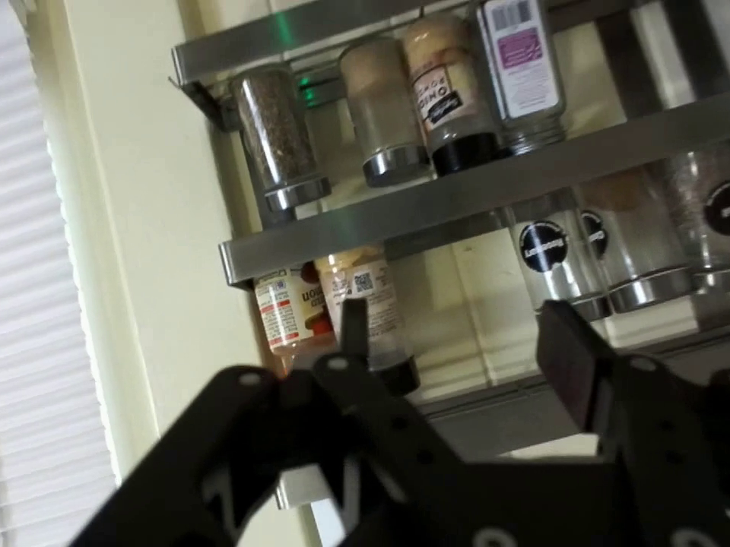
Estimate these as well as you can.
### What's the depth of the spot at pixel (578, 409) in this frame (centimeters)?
~14.6cm

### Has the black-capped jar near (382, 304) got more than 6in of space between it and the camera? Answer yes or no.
yes

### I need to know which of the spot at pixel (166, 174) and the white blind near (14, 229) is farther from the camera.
the white blind near (14, 229)

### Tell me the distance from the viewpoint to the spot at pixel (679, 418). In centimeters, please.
~9.9cm

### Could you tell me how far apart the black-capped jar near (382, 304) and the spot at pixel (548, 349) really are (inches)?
~6.5in

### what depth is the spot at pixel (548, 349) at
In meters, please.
~0.169m

